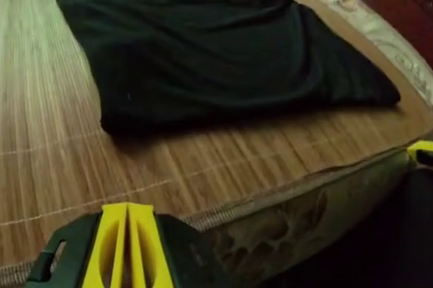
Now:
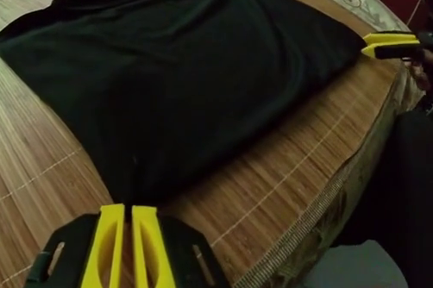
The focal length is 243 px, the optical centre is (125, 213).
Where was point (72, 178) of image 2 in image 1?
[77, 103]
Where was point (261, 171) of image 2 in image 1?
[241, 143]
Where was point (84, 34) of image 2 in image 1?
[135, 9]
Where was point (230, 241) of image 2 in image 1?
[188, 184]
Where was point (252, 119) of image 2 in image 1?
[249, 103]
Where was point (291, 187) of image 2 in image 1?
[267, 165]
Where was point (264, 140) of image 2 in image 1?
[254, 121]
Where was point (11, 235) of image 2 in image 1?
[12, 130]
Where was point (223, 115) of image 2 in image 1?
[223, 93]
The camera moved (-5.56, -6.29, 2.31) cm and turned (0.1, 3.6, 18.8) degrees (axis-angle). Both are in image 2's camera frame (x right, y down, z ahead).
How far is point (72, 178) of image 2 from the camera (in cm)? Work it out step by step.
Match in image 1: (77, 103)
Lens distortion: too large to triangulate
Depth ≈ 22.3 cm
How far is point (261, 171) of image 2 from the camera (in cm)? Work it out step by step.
Match in image 1: (241, 143)
Lens distortion: too large to triangulate
Depth ≈ 20.8 cm
